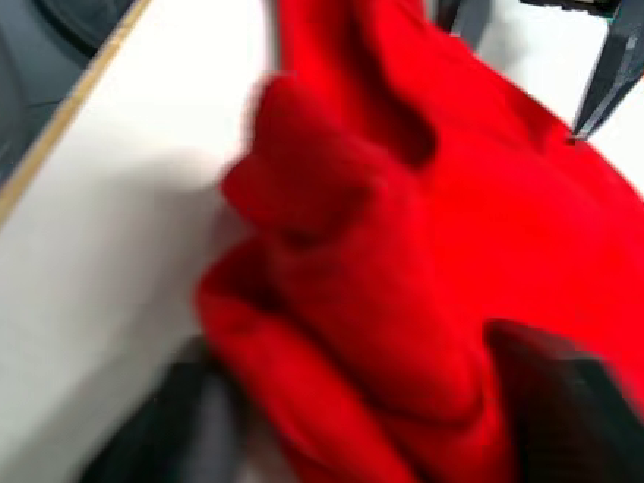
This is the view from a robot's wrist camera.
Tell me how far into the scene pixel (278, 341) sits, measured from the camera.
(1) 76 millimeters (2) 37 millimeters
(1) 76 millimeters
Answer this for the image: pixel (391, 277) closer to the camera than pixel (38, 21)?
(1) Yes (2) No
(1) Yes
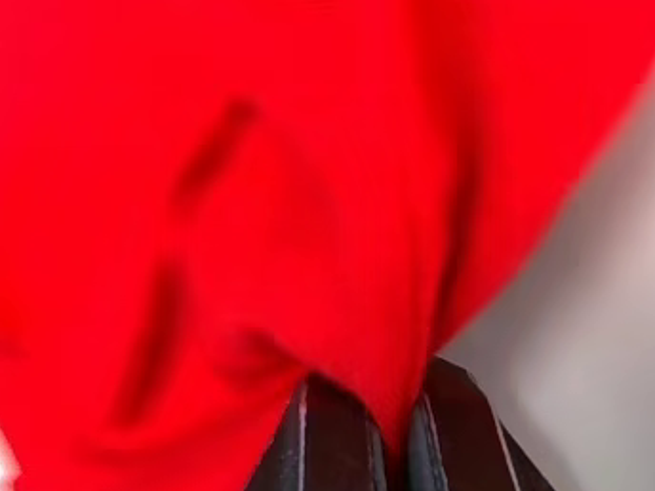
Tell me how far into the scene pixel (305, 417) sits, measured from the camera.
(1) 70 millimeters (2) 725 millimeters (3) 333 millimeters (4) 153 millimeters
(1) 70 millimeters
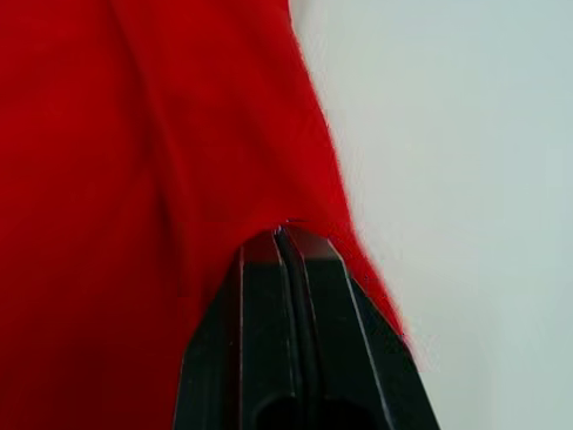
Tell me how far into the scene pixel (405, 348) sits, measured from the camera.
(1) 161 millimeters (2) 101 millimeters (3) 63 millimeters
(3) 63 millimeters
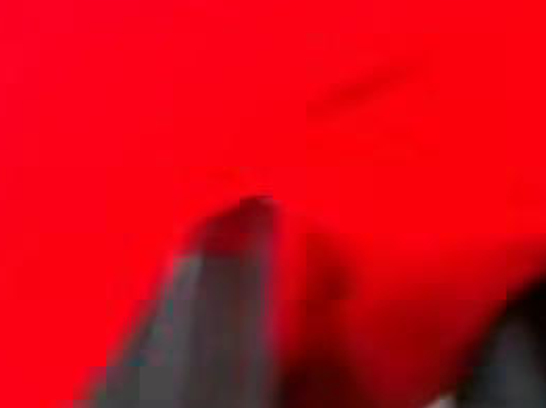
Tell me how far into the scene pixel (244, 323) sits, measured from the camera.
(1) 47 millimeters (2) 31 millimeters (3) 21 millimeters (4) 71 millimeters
(4) 71 millimeters
